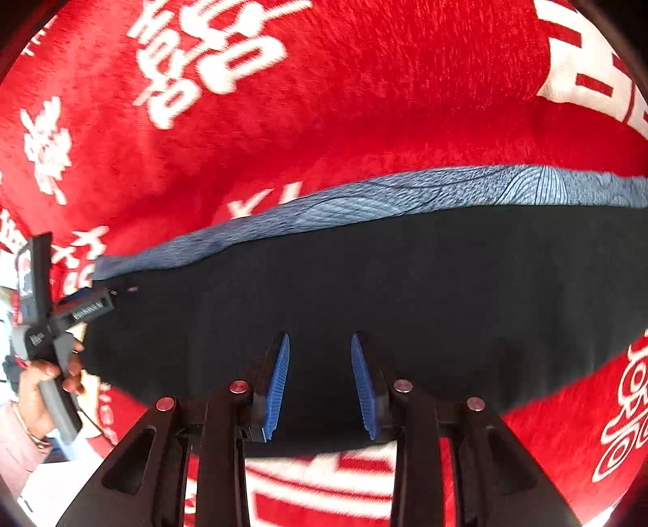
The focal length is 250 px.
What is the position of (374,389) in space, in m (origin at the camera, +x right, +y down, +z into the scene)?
(0.018, 0.038, 0.076)

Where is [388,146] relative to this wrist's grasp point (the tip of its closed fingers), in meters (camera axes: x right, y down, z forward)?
(0.059, -0.149, 0.068)

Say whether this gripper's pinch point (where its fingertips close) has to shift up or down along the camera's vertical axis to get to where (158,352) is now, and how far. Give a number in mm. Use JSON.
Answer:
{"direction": "down", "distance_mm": 41}

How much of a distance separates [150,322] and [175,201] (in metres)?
0.158

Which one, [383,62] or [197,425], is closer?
[197,425]

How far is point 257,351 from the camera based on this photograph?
0.165 metres

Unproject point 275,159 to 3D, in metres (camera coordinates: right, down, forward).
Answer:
(-0.045, -0.112, 0.225)

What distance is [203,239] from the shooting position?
0.761ft

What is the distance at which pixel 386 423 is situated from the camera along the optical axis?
65 millimetres

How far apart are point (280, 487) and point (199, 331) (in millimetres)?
143

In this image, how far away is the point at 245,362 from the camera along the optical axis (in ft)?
0.540

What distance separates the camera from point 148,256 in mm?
261

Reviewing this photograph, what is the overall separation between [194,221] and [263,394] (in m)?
0.273

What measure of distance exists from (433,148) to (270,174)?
158 millimetres

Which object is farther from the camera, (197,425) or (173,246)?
(173,246)

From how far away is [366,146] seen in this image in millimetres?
203

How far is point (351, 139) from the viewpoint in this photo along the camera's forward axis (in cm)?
20.3

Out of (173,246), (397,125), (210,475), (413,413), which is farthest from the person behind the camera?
(173,246)

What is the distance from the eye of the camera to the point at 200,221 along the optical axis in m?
0.277

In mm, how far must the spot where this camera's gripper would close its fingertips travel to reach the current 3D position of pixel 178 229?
270

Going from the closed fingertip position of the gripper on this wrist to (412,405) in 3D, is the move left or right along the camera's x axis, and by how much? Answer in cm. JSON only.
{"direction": "right", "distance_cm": 2.7}

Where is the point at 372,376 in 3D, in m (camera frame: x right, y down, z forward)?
(0.018, 0.036, 0.082)

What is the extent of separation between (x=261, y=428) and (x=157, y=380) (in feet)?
0.640

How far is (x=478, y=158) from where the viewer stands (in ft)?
0.549

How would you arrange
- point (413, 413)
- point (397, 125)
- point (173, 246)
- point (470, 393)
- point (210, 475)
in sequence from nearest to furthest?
point (210, 475)
point (413, 413)
point (470, 393)
point (397, 125)
point (173, 246)

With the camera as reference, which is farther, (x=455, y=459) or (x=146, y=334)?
(x=146, y=334)

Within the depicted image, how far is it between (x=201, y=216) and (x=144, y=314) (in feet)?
0.447
